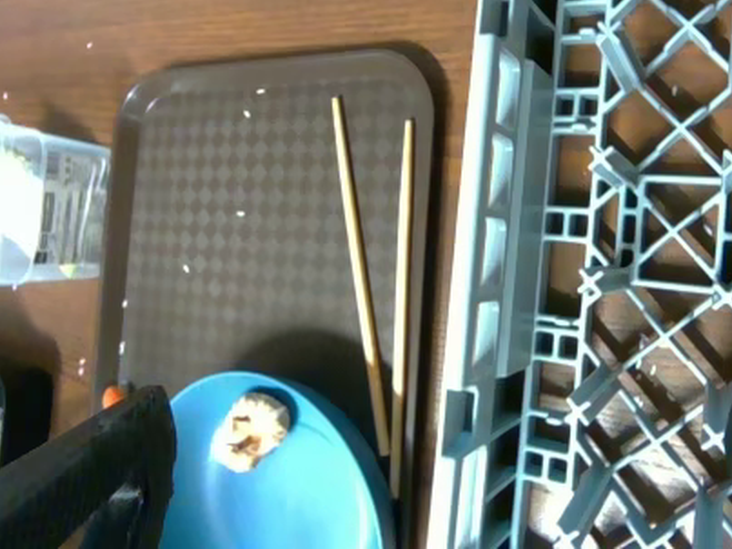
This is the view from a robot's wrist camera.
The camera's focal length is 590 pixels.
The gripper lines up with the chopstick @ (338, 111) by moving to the left.
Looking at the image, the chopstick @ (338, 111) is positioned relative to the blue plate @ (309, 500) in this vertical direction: up.
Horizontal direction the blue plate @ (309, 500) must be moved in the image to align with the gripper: right.
